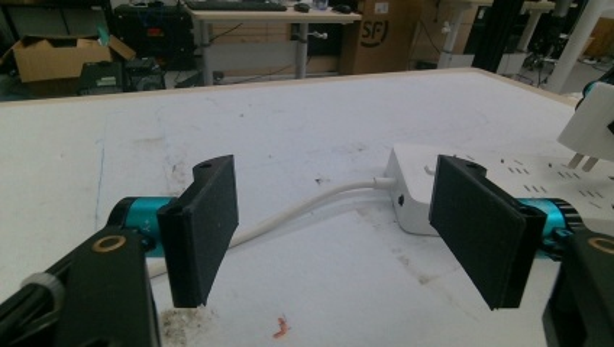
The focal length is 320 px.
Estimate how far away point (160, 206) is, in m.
0.08
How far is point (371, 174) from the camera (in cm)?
29.4
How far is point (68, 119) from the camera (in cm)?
34.2
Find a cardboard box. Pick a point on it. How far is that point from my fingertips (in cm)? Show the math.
Where the fingertips would meet: pixel (334, 178), depth ≈ 11.2 cm
Cardboard box: pixel (378, 38), depth ≈ 251.1 cm
Ahead = object depth − fingertip depth = 251.1 − 11.2 = 239.9 cm
Right of the fingertips ≈ 56.4 cm
Down from the fingertips ≈ -108.7 cm
Distance = √(ahead² + right² + down²) = √(239.9² + 56.4² + (-108.7)²) = 269.3 cm
